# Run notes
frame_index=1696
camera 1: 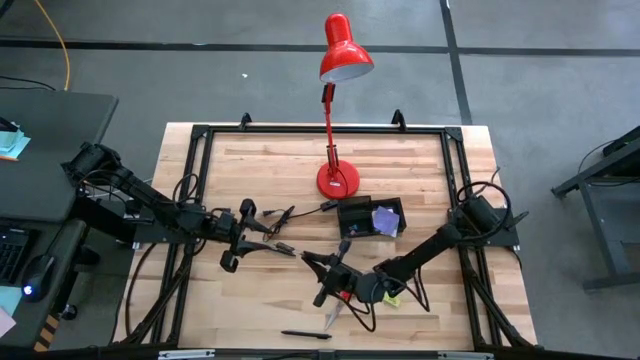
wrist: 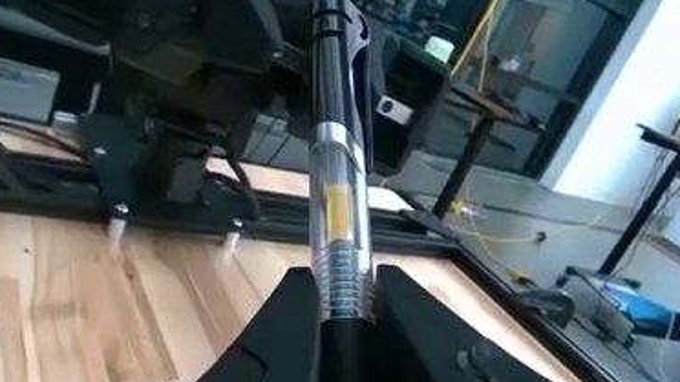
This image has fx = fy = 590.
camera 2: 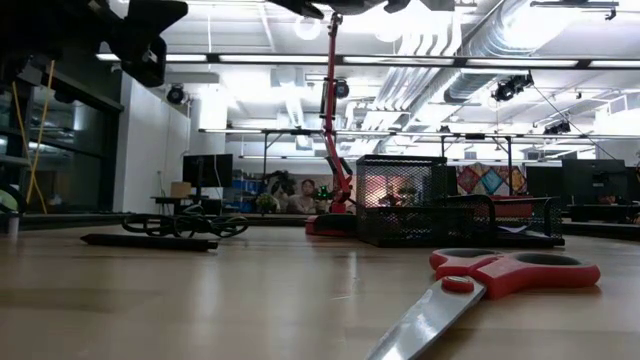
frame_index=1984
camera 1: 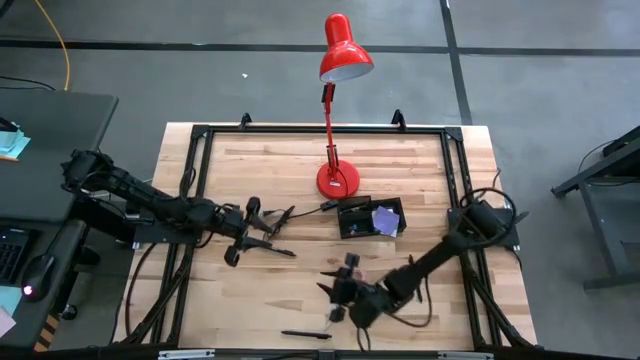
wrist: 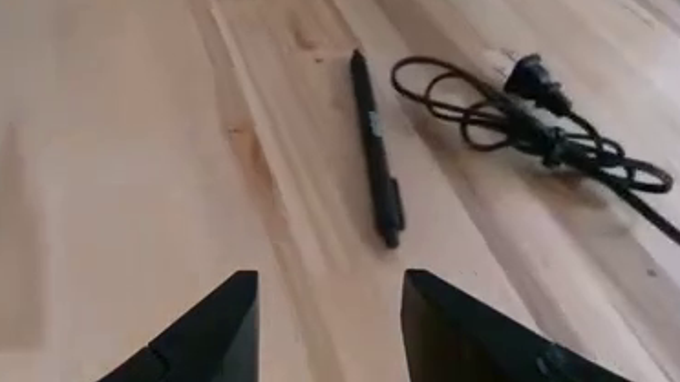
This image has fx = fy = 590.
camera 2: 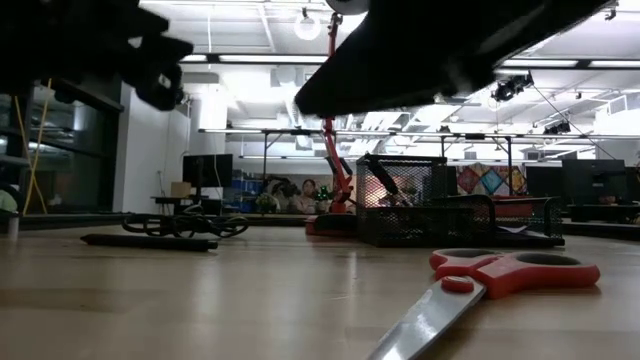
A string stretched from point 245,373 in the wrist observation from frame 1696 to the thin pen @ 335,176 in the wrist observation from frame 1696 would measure 0.05 metres.
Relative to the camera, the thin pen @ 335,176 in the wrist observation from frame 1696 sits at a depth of 0.11 metres.
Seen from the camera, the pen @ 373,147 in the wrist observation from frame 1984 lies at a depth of 0.28 metres.
